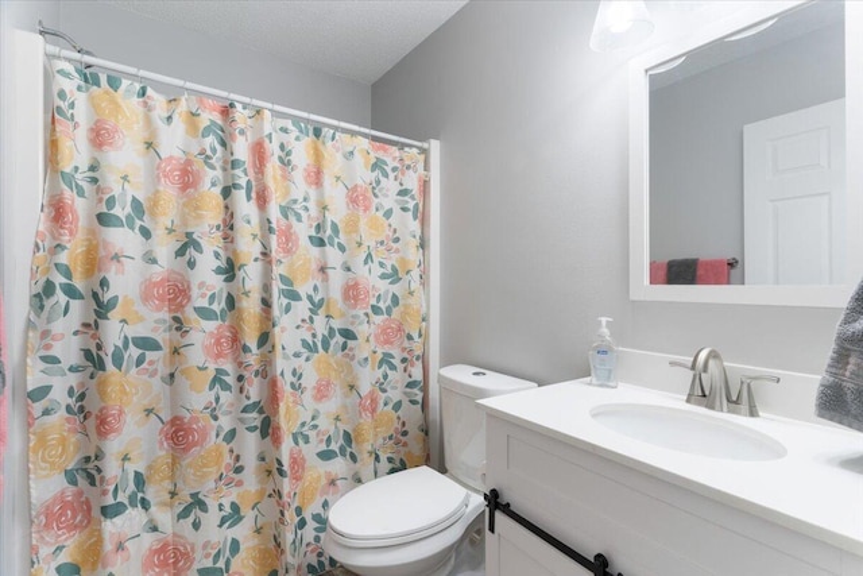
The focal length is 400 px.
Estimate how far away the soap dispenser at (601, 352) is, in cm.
117.0
